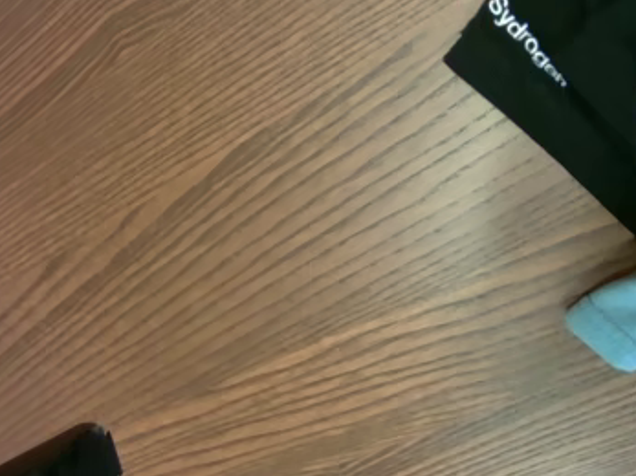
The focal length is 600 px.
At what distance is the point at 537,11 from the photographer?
0.258 meters

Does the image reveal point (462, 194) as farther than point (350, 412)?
No

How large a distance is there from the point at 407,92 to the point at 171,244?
17.2cm

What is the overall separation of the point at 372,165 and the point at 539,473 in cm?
18.9

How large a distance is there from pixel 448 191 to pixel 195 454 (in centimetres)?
24.1

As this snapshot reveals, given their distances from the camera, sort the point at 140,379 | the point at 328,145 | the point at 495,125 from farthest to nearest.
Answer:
1. the point at 140,379
2. the point at 328,145
3. the point at 495,125

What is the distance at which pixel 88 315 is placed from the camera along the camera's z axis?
1.346ft

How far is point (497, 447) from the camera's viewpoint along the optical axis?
0.315 metres

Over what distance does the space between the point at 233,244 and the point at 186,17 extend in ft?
0.427

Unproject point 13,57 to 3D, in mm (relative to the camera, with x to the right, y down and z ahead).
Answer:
(-187, -112, 394)

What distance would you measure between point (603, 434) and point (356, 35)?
243 millimetres

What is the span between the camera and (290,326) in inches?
13.86

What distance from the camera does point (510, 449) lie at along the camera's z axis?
31.2cm

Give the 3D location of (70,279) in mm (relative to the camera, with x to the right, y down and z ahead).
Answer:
(-159, 27, 411)

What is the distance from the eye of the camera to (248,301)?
1.182 feet

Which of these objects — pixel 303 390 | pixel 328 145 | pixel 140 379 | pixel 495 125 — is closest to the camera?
pixel 495 125

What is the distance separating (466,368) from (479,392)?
1.5cm

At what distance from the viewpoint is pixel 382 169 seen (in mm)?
313

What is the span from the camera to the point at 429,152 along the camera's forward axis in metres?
0.301

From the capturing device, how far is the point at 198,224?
364 millimetres

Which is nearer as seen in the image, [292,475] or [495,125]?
[495,125]

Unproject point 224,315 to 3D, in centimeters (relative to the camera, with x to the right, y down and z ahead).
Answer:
(-5.5, 4.7, 36.9)

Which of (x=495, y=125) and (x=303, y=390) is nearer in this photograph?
(x=495, y=125)
